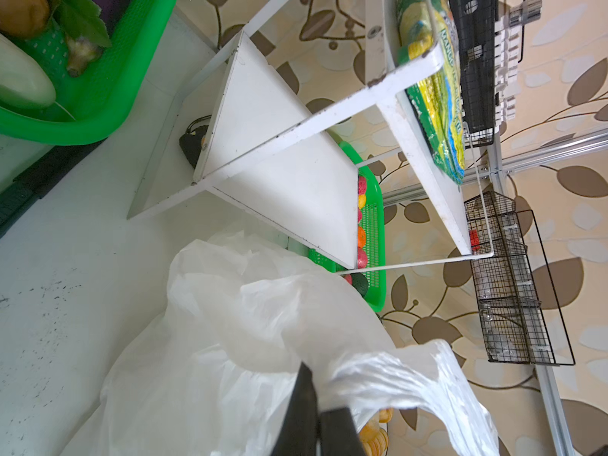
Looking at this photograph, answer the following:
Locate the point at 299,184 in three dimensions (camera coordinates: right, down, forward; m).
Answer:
(-0.005, -0.055, 0.343)

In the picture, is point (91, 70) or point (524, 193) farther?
point (524, 193)

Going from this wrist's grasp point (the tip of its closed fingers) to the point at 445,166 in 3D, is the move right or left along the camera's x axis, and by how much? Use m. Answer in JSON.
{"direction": "right", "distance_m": 0.110}

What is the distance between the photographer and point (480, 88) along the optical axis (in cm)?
35.3

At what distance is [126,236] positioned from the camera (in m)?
0.323

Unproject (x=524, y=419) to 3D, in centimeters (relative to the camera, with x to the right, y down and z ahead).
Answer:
(50.9, 41.2, 55.2)

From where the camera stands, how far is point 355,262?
431mm

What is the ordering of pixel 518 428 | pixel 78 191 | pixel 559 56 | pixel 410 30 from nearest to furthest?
pixel 410 30 → pixel 78 191 → pixel 559 56 → pixel 518 428

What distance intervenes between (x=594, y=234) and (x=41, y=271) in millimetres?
1007

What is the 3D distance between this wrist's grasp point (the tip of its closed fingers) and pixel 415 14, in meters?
0.184

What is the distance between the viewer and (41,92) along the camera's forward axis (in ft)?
0.824

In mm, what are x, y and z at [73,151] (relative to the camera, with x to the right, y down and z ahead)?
(-245, -77, 287)

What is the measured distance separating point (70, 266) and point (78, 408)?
0.132 m

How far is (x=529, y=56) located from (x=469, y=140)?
221 millimetres

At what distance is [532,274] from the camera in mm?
612

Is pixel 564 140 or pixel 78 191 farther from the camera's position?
pixel 564 140

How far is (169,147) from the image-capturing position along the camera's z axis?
0.384m

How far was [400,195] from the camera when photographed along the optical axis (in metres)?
0.907

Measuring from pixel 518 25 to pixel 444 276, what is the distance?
62.1cm

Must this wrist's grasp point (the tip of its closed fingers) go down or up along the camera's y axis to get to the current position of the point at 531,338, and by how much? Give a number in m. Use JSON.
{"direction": "down", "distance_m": 0.192}

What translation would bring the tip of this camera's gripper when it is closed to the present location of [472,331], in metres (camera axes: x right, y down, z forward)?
(0.457, 0.215, 0.574)

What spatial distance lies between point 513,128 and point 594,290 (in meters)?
0.403

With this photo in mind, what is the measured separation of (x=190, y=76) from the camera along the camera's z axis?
436 millimetres

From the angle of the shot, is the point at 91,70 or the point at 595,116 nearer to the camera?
the point at 91,70

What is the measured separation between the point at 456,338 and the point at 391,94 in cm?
76.4

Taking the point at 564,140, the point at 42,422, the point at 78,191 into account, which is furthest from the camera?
the point at 564,140

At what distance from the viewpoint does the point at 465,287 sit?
2.336ft
